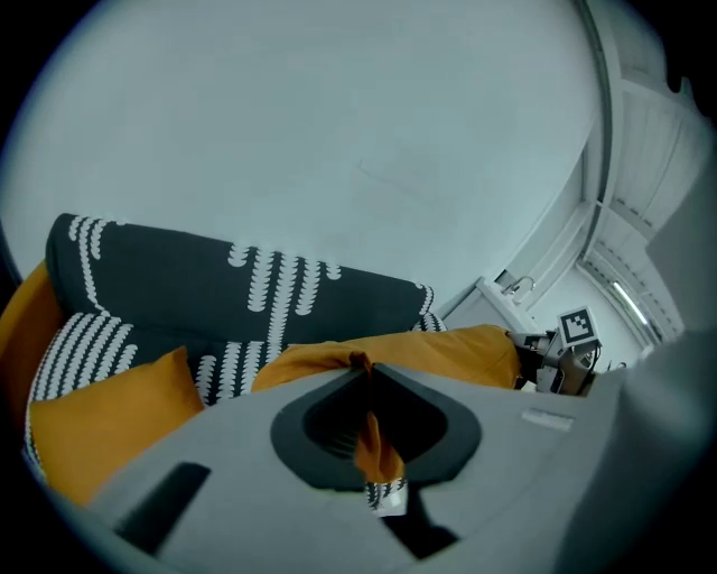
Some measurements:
### the point at column 231, row 170 further from lens than the point at column 462, row 264
Return a boolean.
False

### Let me know the depth of the point at column 238, row 163. Report lengths in millimetres.
Roughly 271 mm from the viewpoint.

### Tell which is farther away: the point at column 282, row 196 or the point at column 371, row 329.
The point at column 371, row 329 is farther.

### Which is closer to the camera if you compare the point at column 475, row 231 and the point at column 385, row 146?
Closer: the point at column 385, row 146

### Determine the distance from the point at column 231, row 170 to the point at column 462, row 264. Report lengths in millimetres.
Roughly 929 mm in a straight line.

